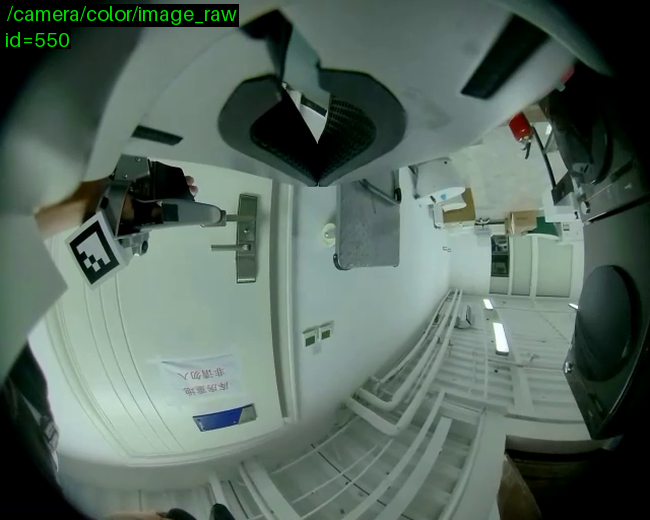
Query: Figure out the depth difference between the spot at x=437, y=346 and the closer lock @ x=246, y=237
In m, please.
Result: 1.11 meters
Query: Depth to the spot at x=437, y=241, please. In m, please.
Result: 2.65 meters
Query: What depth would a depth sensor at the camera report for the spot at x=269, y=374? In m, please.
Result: 0.58 meters
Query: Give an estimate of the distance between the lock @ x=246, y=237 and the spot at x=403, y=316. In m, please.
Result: 1.78 meters
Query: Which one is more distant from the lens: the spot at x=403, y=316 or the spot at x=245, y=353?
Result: the spot at x=403, y=316
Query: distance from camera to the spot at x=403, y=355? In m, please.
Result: 1.70 meters
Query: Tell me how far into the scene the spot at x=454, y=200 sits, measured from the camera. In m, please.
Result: 1.84 meters
